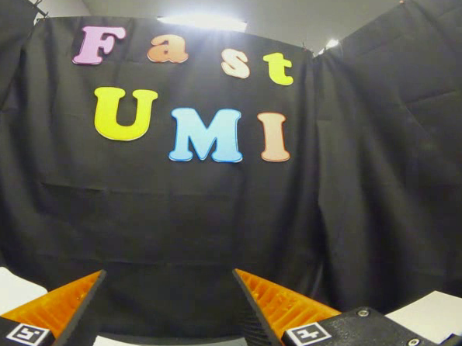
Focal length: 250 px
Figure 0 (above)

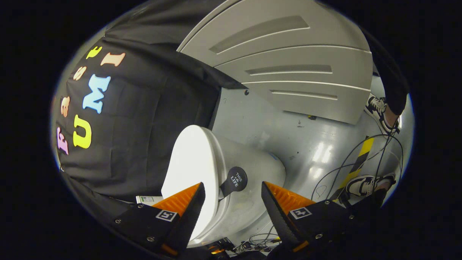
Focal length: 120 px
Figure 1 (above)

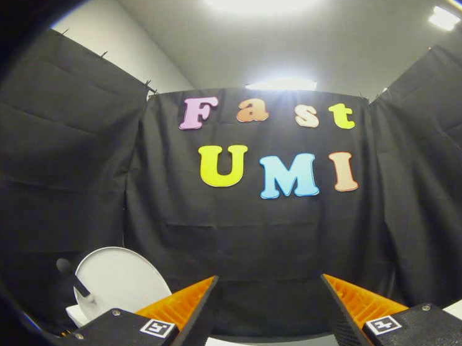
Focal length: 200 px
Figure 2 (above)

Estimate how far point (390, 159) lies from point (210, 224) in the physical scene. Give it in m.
That's roughly 1.249 m.

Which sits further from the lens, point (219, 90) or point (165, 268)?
Point (219, 90) is the farther one.

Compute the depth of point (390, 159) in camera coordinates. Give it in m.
Roughly 1.021 m from the viewpoint.

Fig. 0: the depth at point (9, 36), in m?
It's roughly 0.794 m from the lens.

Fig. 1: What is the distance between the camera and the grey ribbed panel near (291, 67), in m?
Close to 0.201 m.

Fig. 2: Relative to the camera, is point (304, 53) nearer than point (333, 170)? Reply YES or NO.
NO

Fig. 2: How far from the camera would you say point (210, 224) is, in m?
The camera is 1.192 m from point (210, 224).

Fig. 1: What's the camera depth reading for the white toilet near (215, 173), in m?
Maybe 0.205 m.

